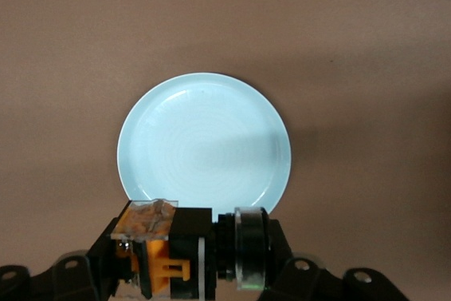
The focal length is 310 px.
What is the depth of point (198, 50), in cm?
32.7
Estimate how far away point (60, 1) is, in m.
0.321
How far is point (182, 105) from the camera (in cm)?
33.1
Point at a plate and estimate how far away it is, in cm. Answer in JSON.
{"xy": [204, 143], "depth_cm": 33.8}
